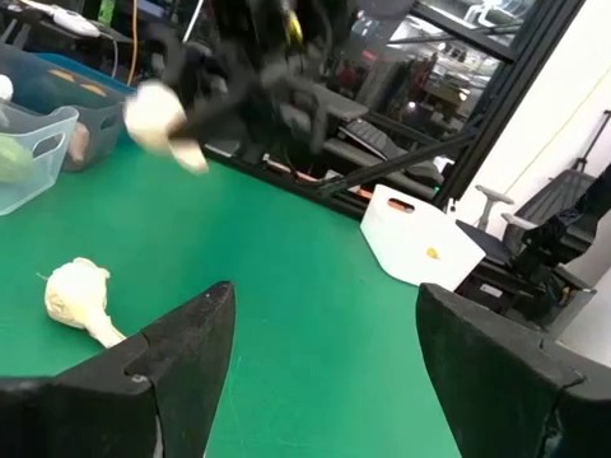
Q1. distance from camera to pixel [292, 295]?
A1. The depth is 0.455 m.

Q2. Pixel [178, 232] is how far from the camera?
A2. 0.467 m from the camera.

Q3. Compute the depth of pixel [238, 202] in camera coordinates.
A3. It's 0.620 m away.

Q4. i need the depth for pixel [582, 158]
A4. Roughly 3.072 m.

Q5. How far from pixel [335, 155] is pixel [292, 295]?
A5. 0.678 m or so.

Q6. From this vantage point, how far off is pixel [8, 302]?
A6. 0.278 m, roughly.

